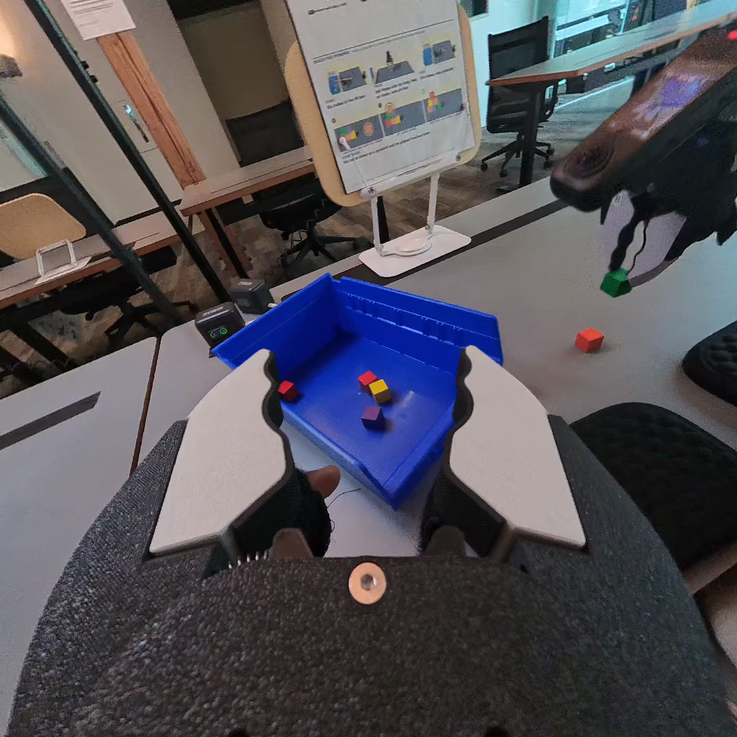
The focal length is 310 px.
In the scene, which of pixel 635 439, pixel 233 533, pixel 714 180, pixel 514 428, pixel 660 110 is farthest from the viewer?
pixel 635 439

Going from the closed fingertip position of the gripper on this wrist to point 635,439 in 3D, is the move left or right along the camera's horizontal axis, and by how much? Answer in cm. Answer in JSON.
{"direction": "right", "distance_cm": 24.9}

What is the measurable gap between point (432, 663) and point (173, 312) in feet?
2.742

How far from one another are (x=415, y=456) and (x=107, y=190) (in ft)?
22.922

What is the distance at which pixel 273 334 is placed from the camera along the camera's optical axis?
0.455 m

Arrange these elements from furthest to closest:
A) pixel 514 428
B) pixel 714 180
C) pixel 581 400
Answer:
1. pixel 581 400
2. pixel 714 180
3. pixel 514 428

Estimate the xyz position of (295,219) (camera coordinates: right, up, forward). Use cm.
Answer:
(-43.4, 89.0, 184.6)

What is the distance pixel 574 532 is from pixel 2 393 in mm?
3336

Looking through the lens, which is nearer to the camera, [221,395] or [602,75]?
[221,395]

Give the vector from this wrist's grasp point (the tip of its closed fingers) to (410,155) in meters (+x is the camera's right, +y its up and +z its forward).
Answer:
(0.079, 0.385, 0.427)

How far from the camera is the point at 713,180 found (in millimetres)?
217

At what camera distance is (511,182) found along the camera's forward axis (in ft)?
9.310

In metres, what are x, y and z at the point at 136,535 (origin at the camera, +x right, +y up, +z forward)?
(-0.046, -0.033, 0.061)

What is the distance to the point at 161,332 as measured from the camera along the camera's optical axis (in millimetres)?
2156

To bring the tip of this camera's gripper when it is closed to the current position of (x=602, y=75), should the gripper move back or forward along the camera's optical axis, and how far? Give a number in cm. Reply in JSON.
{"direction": "forward", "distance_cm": 175.5}

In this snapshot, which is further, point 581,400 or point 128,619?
point 581,400

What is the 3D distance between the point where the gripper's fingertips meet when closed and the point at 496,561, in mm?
97

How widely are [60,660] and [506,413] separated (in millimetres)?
100

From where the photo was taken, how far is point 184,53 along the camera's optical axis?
4723mm

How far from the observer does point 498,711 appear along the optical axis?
0.124ft

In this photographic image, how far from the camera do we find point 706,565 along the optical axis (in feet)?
0.748

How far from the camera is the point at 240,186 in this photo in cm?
154.6

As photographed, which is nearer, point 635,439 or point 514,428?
point 514,428

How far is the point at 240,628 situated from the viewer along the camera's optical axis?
45 millimetres

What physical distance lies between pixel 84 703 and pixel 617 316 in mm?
556

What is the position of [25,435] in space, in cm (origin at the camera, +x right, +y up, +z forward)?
(-58.8, -11.6, 53.0)

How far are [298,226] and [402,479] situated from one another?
1.872 meters
